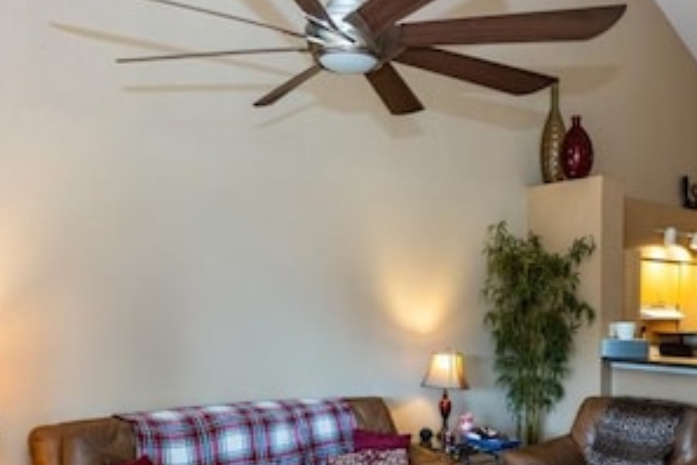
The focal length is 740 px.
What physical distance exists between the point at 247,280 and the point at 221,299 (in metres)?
0.20

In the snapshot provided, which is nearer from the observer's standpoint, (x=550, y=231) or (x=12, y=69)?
(x=12, y=69)

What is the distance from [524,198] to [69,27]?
3450mm

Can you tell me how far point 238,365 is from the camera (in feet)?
14.8

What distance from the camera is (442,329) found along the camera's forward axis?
5433 millimetres

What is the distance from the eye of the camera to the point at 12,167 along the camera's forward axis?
396 centimetres

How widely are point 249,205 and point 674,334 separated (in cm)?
390

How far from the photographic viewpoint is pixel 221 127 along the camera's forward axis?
179 inches

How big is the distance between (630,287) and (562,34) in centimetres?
372

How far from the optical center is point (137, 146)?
429cm

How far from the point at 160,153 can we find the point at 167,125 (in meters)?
0.17

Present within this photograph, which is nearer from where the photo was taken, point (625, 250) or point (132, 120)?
point (132, 120)

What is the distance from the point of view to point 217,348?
4.45 m

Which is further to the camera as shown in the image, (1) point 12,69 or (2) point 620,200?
(2) point 620,200

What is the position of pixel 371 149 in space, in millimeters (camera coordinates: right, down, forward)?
(181, -560, 5149)

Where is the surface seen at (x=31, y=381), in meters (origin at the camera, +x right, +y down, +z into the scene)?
(-1.59, 0.77, 3.94)

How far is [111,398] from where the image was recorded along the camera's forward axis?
414cm

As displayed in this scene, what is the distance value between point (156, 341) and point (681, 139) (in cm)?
547

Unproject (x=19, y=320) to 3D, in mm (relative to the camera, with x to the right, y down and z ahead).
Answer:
(-1632, 459, 3937)

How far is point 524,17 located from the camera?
8.20ft

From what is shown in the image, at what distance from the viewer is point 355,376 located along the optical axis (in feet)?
16.4
